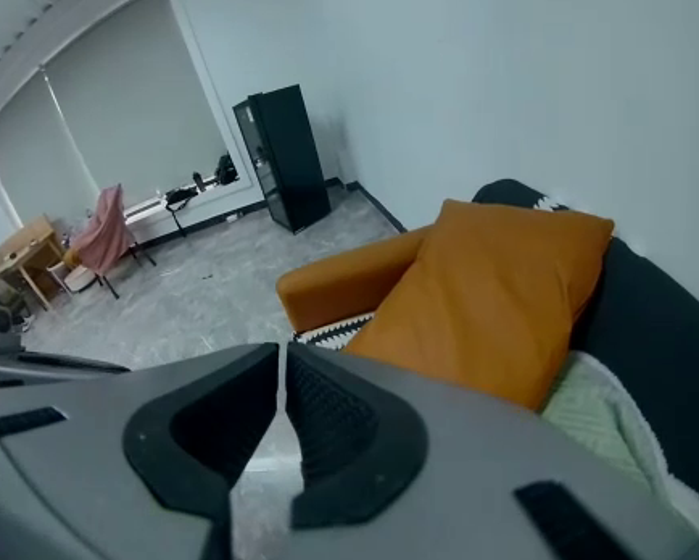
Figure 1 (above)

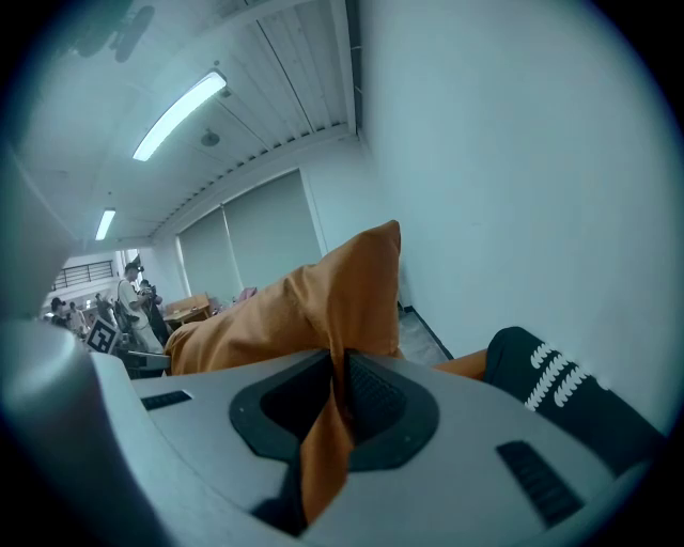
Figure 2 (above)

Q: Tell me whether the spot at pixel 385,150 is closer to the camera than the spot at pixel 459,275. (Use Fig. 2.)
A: no
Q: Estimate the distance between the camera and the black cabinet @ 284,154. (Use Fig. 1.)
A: about 1.5 m
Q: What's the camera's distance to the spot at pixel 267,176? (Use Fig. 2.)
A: about 2.3 m
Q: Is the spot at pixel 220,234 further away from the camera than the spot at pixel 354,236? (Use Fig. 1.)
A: yes
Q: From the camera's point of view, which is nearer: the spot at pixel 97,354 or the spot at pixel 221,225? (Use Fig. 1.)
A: the spot at pixel 97,354
